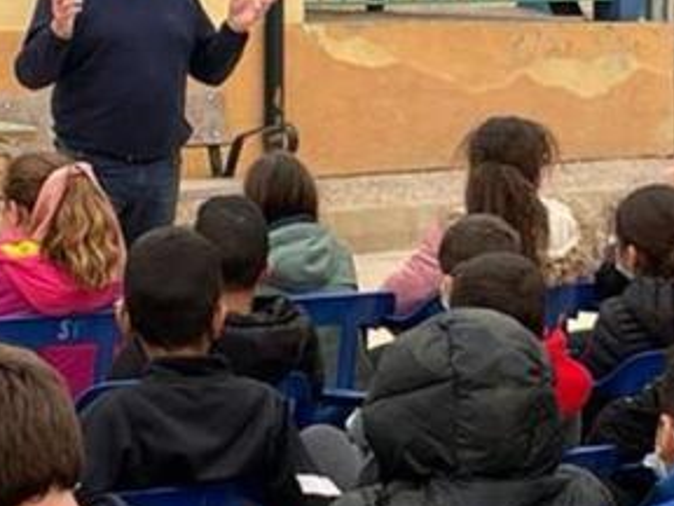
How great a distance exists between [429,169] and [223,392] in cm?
996

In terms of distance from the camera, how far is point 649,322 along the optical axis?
20.6 feet

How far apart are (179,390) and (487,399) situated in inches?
36.9

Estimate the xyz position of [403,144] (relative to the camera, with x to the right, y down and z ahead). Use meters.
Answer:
(0.32, -0.53, 14.76)

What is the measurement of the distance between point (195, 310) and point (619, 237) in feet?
5.40

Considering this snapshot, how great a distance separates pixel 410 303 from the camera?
23.1 ft

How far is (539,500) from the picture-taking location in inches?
164

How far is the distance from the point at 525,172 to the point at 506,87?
7722 mm

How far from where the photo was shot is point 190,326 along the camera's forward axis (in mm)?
5029

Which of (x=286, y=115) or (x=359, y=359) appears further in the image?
(x=286, y=115)

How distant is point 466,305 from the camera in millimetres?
5290

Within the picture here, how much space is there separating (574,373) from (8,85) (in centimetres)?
804

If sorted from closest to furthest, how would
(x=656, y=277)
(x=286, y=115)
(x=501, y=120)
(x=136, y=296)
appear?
(x=136, y=296), (x=656, y=277), (x=501, y=120), (x=286, y=115)

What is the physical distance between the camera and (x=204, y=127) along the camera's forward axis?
1341cm

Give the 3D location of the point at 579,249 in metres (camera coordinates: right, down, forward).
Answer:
(0.59, -0.01, 7.42)

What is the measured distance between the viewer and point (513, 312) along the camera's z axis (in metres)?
5.27

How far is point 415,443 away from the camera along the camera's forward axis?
4113mm

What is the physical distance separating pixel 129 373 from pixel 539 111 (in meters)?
9.67

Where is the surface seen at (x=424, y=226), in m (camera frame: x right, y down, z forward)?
(0.40, -0.12, 13.71)

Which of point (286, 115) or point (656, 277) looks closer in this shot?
point (656, 277)

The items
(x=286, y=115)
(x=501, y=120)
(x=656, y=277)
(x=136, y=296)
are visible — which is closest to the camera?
(x=136, y=296)

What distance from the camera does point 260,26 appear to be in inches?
552

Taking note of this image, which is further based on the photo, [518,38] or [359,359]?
[518,38]
